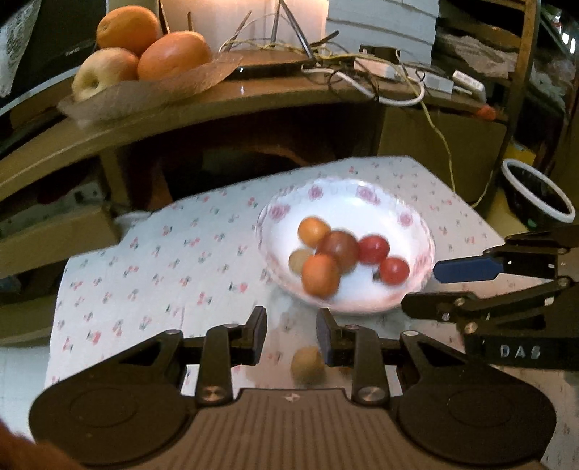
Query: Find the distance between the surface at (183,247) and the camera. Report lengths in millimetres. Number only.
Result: 287
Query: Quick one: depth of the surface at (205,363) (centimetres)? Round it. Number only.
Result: 7
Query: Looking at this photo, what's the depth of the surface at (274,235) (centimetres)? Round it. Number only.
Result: 27
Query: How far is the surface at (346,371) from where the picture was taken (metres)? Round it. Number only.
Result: 0.20
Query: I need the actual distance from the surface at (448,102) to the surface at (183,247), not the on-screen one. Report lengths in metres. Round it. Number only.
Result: 0.53
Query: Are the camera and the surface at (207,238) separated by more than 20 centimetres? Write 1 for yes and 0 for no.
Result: 1
